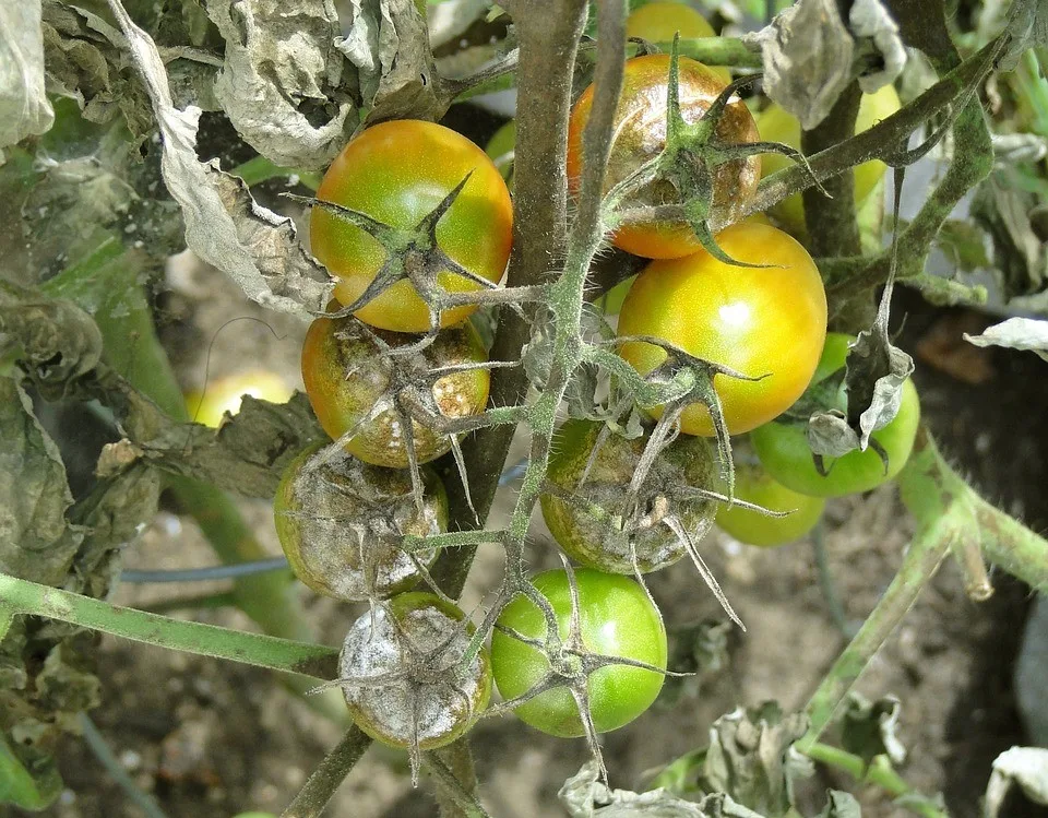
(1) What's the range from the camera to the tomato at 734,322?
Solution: ~25.9 centimeters
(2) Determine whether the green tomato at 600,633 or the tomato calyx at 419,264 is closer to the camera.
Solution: The tomato calyx
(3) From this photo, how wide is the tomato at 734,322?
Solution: ~3.5 centimeters
